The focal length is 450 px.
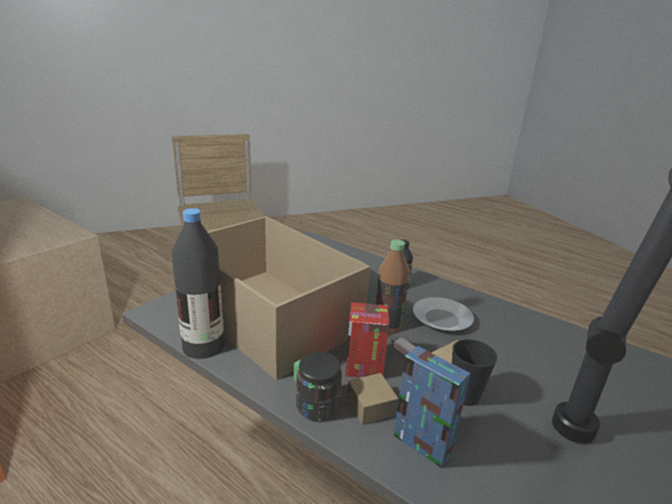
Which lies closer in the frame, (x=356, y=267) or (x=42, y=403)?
(x=356, y=267)

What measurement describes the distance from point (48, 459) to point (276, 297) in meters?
1.115

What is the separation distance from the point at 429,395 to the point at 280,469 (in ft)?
3.585

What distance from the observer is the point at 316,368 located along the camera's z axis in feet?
2.595

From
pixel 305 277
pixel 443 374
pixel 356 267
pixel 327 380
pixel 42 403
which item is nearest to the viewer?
pixel 443 374

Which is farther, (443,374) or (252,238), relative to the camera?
(252,238)

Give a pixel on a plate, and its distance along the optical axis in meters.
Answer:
(443, 313), 1.144 meters

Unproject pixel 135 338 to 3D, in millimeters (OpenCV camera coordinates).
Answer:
(-978, 420, 2212)

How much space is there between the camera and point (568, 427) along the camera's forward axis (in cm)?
79.1

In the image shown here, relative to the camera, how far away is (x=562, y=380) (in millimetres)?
943

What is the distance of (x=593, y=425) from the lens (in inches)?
31.04

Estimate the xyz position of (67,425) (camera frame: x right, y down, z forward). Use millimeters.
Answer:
(-1015, 656, 1714)

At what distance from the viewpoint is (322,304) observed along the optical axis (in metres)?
0.922

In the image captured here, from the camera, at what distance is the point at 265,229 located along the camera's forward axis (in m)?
1.239

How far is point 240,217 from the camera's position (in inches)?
97.58

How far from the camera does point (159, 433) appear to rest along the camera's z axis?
5.592ft

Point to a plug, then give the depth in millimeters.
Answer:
(402, 345), 989 millimeters

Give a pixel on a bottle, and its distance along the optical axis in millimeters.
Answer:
[197, 289], 874 millimeters

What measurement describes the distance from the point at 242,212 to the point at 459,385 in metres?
2.057

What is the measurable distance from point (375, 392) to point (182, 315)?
0.408 metres

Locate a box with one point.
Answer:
(367,339)
